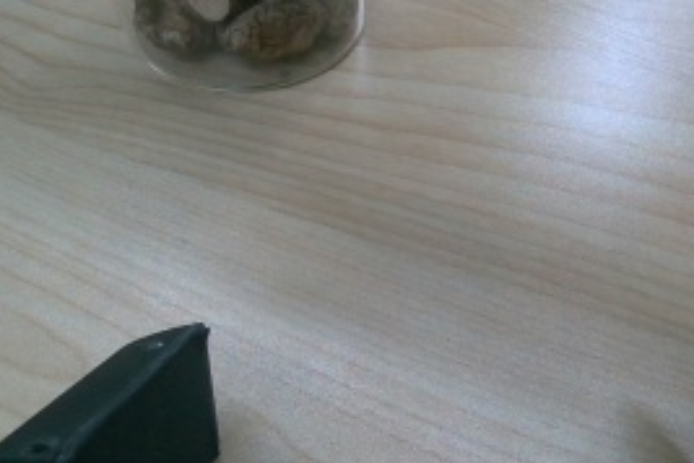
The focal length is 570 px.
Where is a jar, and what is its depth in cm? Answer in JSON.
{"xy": [222, 45], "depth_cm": 13.1}
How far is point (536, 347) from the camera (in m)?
0.111
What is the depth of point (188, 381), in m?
0.077
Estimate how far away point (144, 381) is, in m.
0.067
